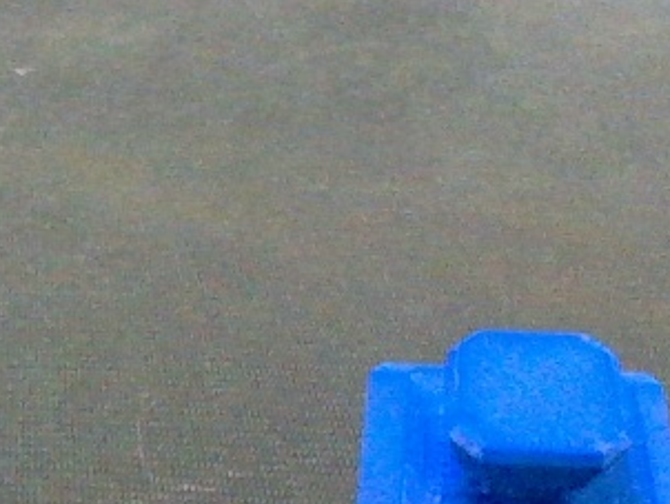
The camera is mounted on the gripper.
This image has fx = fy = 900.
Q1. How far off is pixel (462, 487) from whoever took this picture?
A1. Estimated at 110 millimetres.

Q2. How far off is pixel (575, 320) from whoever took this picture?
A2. Estimated at 258 millimetres.

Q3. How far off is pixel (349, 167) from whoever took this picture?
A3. Estimated at 334 millimetres.

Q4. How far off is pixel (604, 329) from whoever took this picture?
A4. Estimated at 255 millimetres.

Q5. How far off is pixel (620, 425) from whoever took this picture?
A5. Estimated at 103 millimetres.

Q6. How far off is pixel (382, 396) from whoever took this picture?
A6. Estimated at 122 millimetres.

